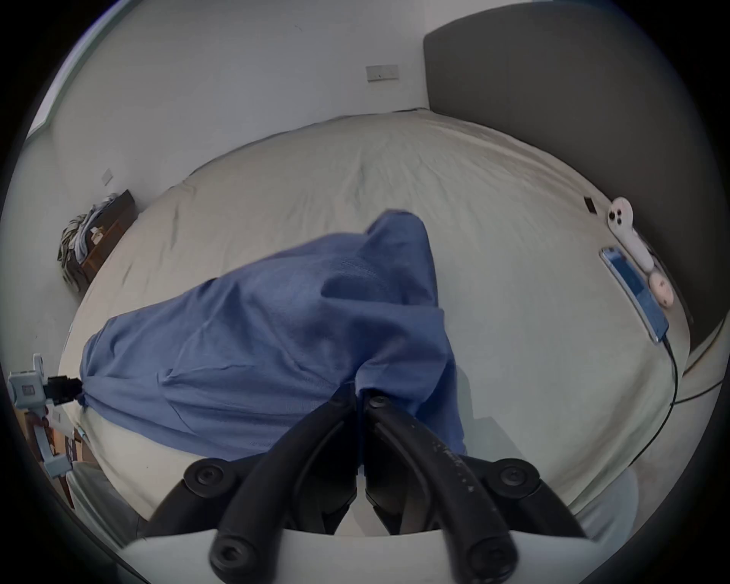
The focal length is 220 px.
The spot at (x=416, y=437) or the spot at (x=366, y=110): which one is nearer the camera?
spot at (x=416, y=437)
Could you tell me how far apart the spot at (x=404, y=473) and the spot at (x=485, y=415) really are (metres)? A rough figure will do. Number only.
0.09
the depth at the spot at (x=252, y=179) (metres)? A rough figure will do. Number only.
0.46
From the camera, how far is the spot at (x=485, y=415) (metres)? A rough figure will do. Number only.
0.11
Work out how far the spot at (x=404, y=473) is from the camera's viewpoint. Answer in metres. A rough figure will do. Number only.
0.05
quick check: the spot at (x=381, y=405) or the spot at (x=259, y=393) closer to cam?
spot at (x=381, y=405)
Report the point-to-point distance between the spot at (x=381, y=405) and the spot at (x=416, y=437). Answer in metres. A rough figure will do. Number only.
0.02
